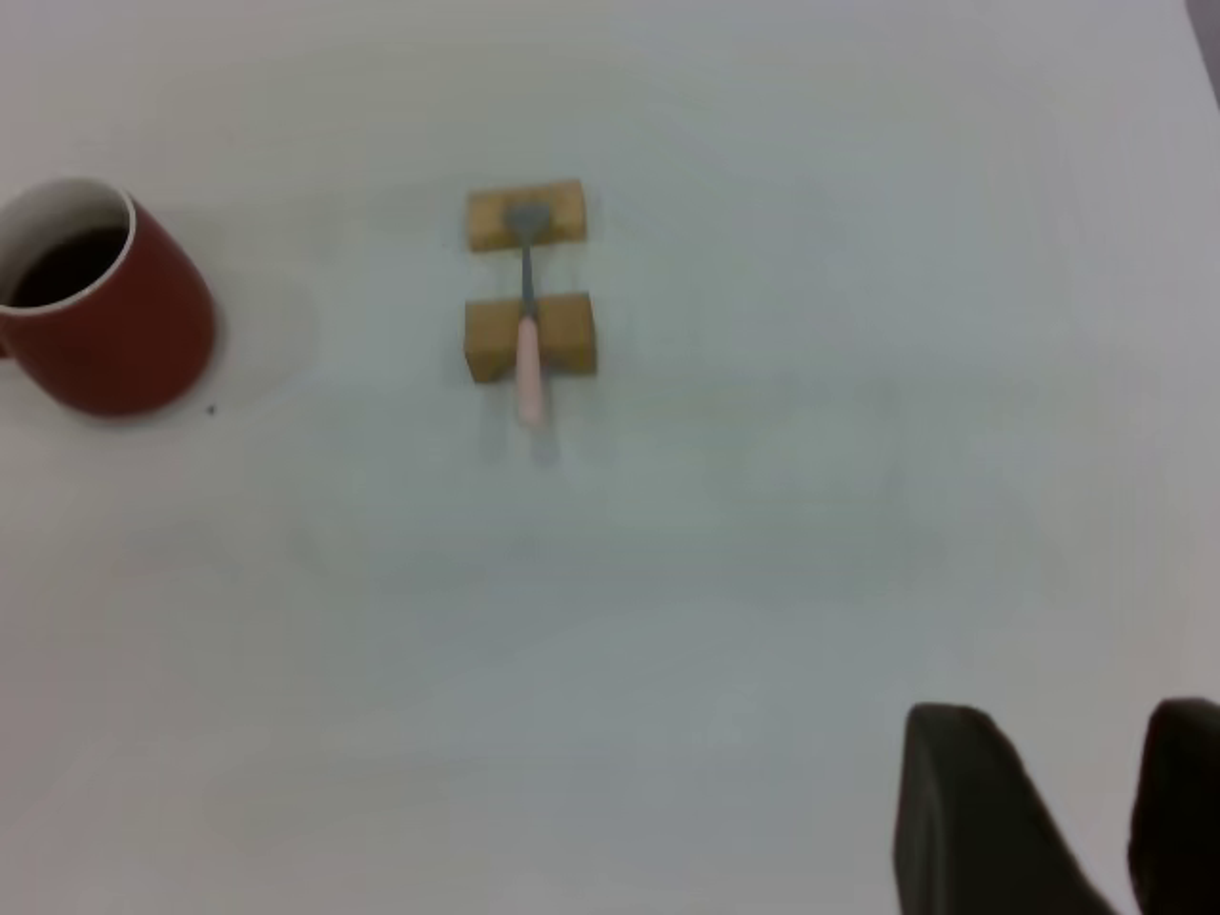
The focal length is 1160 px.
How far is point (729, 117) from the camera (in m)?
0.660
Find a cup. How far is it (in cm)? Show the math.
Location: (101, 305)
Edges: (109, 185), (109, 416)
Apparent size = 416 − 185 = 231 px
Physical size ≈ 11.1 cm
Distance = focal length × physical size / apparent size = 1160 × 11.1 / 231 = 55.7 cm
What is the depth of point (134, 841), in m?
0.483
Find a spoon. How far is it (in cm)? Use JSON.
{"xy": [528, 336], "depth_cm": 55.0}
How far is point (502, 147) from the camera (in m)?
0.660
